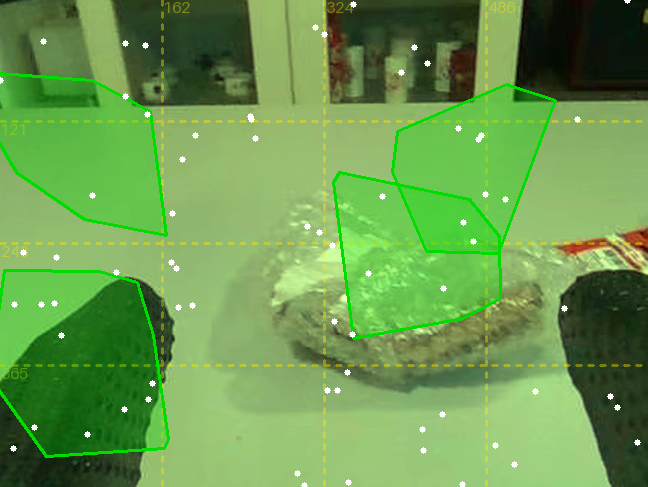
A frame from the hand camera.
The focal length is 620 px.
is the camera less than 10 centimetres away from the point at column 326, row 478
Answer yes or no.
No
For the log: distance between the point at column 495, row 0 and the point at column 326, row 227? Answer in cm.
About 76.1 centimetres
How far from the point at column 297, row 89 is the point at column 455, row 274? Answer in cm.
About 80.8 centimetres
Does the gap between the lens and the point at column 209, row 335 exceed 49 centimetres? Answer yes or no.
No
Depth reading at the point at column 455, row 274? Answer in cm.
About 24.1 centimetres
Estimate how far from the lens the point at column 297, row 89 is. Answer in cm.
About 100.0 centimetres
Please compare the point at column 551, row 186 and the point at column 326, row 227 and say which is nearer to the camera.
The point at column 326, row 227
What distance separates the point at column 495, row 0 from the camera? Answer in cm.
About 91.2 centimetres
